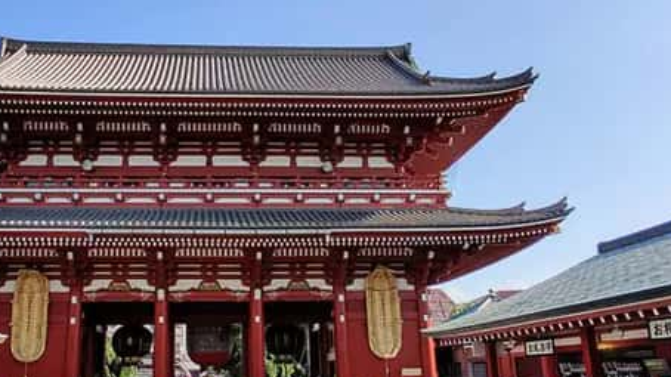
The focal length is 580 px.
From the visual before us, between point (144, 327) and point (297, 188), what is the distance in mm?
7594

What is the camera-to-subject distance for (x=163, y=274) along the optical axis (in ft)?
54.6

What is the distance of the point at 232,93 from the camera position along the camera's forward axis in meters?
17.2

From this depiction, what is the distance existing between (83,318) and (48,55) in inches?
476

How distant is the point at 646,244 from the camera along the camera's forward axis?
560 inches

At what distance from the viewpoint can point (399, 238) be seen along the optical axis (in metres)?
16.2

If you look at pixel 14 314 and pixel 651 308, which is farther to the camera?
pixel 14 314

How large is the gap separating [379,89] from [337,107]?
3.02 m

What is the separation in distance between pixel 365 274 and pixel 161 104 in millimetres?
8129

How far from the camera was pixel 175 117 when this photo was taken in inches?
696

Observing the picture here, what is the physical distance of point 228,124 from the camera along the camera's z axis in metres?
18.4

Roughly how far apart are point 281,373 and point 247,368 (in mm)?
20281

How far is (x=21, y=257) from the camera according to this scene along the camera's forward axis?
1576 centimetres

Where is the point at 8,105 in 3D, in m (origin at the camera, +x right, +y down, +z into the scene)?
(-9.60, -2.45, 15.90)

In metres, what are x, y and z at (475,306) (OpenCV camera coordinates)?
(8.70, 7.52, 38.09)

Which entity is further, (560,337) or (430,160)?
(430,160)

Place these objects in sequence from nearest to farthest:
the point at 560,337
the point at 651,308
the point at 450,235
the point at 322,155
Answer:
the point at 651,308, the point at 560,337, the point at 450,235, the point at 322,155

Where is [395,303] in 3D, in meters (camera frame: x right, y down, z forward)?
(1.76, 3.50, 17.88)

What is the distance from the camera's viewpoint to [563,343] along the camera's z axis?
1352 centimetres

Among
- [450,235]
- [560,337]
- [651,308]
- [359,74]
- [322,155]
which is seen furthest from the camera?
[359,74]

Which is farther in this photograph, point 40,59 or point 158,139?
point 40,59

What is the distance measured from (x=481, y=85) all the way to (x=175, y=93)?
9.72 m

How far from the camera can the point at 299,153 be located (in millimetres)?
19317
